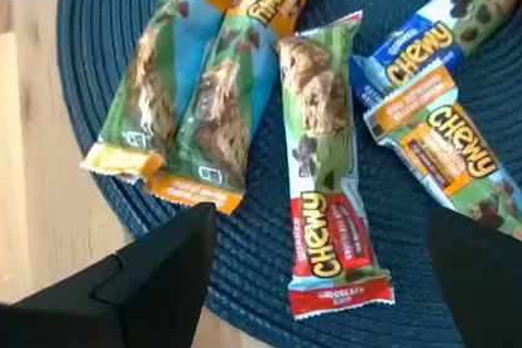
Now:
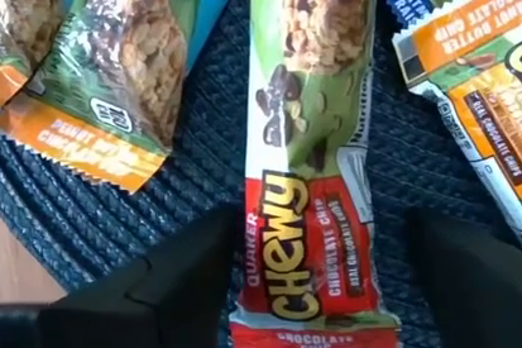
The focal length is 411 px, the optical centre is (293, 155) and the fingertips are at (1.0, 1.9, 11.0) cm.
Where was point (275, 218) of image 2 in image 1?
[310, 217]
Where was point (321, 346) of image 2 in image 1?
[345, 298]
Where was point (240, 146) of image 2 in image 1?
[282, 187]
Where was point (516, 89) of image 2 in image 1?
[434, 135]
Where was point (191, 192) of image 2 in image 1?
[254, 219]
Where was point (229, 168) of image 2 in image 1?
[275, 202]
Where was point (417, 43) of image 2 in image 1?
[378, 117]
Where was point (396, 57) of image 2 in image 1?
[366, 126]
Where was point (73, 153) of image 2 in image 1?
[190, 198]
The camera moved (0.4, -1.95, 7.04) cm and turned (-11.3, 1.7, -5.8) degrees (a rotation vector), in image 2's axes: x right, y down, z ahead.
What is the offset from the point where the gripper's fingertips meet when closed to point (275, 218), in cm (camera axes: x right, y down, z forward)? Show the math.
Match in image 1: (310, 217)
Lens distortion: small
Corrected for the turn = (310, 217) rotated by (11.3, -1.7, 5.8) degrees = (295, 136)
Shift in y = 136 - 218 = -82 px
Pixels from centre = 136 - 155 = -19 px
Depth = (focal length × move down - pixels from centre × move ahead) / shift = (411 × (-1.95) - (-19) × 7.04) / (-82) = (-801.45 - (-133.76)) / (-82) = -667.69 / (-82) = 8.1 cm
Right of the camera = (x - centre x) × depth / focal length = (275 - 293) × 8.1 / 411 = -0.4 cm
Down from the camera = (y - centre y) × depth / focal length = (218 - 155) × 8.1 / 411 = 1.2 cm
Offset = (right, down, depth) - fingertips = (-0.4, 1.2, 8.1) - (1.0, 1.9, 11.0) = (-1.4, -0.7, -2.9) cm
If I closed now, would that point be between the fingertips? maybe
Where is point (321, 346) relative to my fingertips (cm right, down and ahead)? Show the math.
Match in image 1: (345, 298)
Lens distortion: small
Corrected for the turn = (345, 298) rotated by (11.3, -1.7, 5.8) degrees = (320, 215)
Shift in y = 215 - 346 = -131 px
Pixels from centre = 215 - 155 = 60 px
Depth = (focal length × move down - pixels from centre × move ahead) / shift = (411 × (-1.95) - 60 × 7.04) / (-131) = (-801.45 - 422.4) / (-131) = -1223.85 / (-131) = 9.3 cm
Right of the camera = (x - centre x) × depth / focal length = (321 - 293) × 9.3 / 411 = 0.6 cm
Down from the camera = (y - centre y) × depth / focal length = (346 - 155) × 9.3 / 411 = 4.3 cm
Offset = (right, down, depth) - fingertips = (0.6, 4.3, 9.3) - (1.0, 1.9, 11.0) = (-0.4, 2.4, -1.7) cm
If I closed now, would that point be between the fingertips? maybe
